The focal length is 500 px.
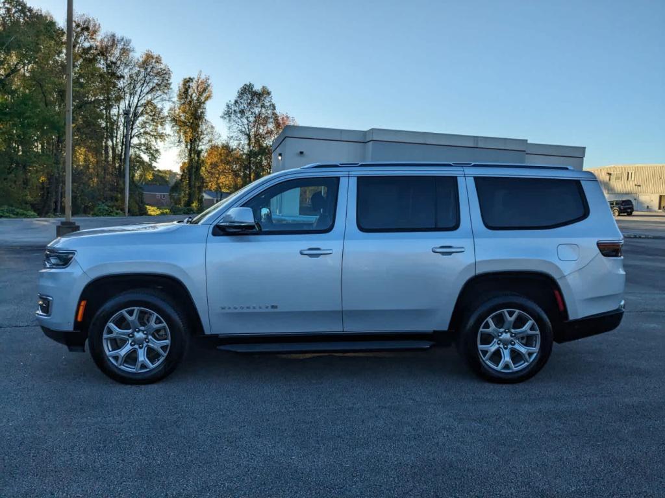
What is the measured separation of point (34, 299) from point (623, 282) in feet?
27.4

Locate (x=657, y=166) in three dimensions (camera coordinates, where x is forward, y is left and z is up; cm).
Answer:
(7738, -5045, 1275)

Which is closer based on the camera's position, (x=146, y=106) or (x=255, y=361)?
(x=255, y=361)

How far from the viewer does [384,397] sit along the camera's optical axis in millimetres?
4215

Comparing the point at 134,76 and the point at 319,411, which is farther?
the point at 134,76

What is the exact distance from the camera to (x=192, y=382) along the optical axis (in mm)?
4477

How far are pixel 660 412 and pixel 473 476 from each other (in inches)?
80.1

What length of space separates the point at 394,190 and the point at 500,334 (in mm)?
1609

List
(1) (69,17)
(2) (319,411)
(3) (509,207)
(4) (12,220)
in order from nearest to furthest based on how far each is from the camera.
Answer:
(2) (319,411)
(3) (509,207)
(1) (69,17)
(4) (12,220)

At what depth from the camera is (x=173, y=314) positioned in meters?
4.28

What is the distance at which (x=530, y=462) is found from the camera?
10.3 ft

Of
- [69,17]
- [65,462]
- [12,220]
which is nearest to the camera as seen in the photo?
[65,462]

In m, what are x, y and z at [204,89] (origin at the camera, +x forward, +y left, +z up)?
(51.91, 13.29, 16.67)

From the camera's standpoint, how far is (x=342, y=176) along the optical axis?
4598mm

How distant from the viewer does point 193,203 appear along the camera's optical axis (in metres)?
53.2

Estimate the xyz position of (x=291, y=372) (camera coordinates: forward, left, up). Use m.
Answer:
(4.84, 0.40, -1.20)

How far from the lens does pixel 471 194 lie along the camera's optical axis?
462 centimetres

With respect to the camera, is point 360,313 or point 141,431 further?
point 360,313

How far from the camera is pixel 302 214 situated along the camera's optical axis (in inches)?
180

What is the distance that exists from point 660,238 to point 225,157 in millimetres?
36855

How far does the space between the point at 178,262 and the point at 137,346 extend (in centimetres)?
83

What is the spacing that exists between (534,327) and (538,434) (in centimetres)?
117

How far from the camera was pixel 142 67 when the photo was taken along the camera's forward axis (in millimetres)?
47281
